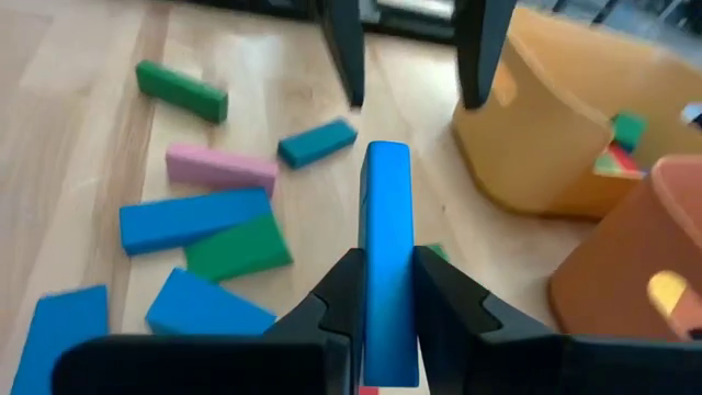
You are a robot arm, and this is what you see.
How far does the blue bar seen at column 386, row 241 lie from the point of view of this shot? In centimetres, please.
~10.5 centimetres
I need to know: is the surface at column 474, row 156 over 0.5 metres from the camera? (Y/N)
N
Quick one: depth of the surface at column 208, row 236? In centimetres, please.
~22.4 centimetres
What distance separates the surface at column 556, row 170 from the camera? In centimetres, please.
~27.9 centimetres
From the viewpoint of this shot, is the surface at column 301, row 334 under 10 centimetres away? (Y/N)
Y
